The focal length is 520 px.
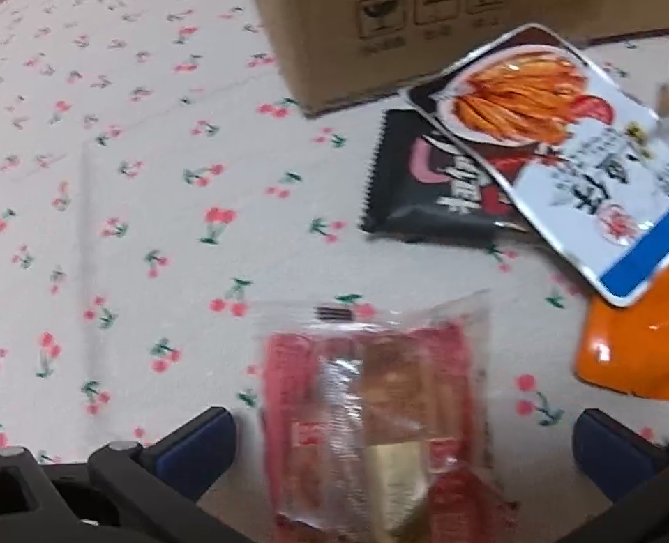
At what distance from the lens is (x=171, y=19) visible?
0.29m

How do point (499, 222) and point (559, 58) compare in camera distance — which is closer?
point (499, 222)

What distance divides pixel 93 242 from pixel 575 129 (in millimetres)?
194

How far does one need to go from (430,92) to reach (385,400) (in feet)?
0.39

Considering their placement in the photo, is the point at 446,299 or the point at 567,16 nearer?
the point at 446,299

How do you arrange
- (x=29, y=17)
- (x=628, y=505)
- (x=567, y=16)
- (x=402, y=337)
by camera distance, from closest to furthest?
(x=628, y=505)
(x=402, y=337)
(x=567, y=16)
(x=29, y=17)

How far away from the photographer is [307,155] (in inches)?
8.26

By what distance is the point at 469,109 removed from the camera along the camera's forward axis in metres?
0.18

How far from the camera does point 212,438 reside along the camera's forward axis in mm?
126

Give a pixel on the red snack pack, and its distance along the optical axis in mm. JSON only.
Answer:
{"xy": [378, 436], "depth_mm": 128}

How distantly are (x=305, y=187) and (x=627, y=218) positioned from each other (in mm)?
119

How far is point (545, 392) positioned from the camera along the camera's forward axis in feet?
0.48

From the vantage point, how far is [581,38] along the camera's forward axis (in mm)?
224

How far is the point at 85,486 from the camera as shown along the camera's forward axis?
8.3cm

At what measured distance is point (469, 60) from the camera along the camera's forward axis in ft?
0.64

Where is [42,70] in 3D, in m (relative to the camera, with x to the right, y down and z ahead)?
(-0.198, -0.132, 0.287)

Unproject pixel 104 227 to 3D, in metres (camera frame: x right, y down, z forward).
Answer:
(-0.098, -0.019, 0.205)
